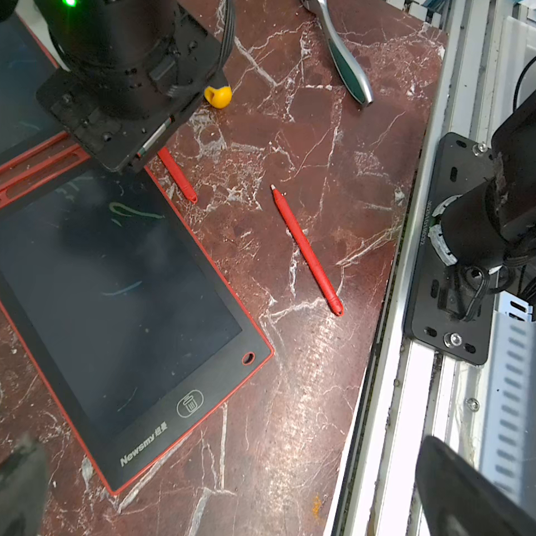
Q1. how far sideways is the tablet located at [144, 341] from the tool tip
I need it in centimeters. Roughly is fine.
A1. 6 cm left

Q2. How far is it, along the gripper's heading, from the fingertips to the tablet located at [144, 341], in centimeters? Roughly is fine.
A2. 15 cm

Q3. Quick check: fingertips to the red stylus located at [278, 197], along the approach axis, how far, in centimeters? Roughly is fine.
A3. 25 cm

Q4. lateral offset of the red stylus located at [278, 197] from the gripper fingers, in centimeters? Roughly is fine.
A4. 4 cm right

